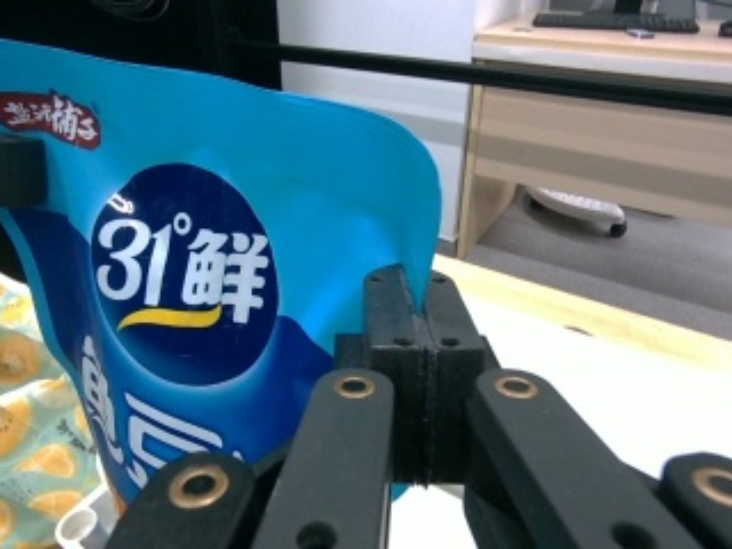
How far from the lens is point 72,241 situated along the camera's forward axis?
0.567ft

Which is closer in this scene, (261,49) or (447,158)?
(261,49)

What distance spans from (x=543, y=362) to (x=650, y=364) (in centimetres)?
9.7

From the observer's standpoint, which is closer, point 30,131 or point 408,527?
point 30,131

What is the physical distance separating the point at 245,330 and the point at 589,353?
0.399 m

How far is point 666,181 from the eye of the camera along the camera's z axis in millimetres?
1321

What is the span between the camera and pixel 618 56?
1.197m

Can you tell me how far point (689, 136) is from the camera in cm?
124.6

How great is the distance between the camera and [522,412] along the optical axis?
2.50 inches

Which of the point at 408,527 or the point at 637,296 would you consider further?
the point at 637,296

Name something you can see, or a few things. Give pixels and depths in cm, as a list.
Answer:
- pouch [186, 264]: 16.0 cm

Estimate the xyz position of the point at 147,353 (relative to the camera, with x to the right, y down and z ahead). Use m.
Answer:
(-0.077, 0.028, 0.173)

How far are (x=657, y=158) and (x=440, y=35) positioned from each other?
0.681 metres

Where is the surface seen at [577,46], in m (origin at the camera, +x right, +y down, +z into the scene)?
(0.533, -0.574, 1.252)

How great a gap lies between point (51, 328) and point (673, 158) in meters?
1.464

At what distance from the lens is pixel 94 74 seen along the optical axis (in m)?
0.147

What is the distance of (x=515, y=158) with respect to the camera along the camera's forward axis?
1.513m

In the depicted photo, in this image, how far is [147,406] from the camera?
7.07 inches
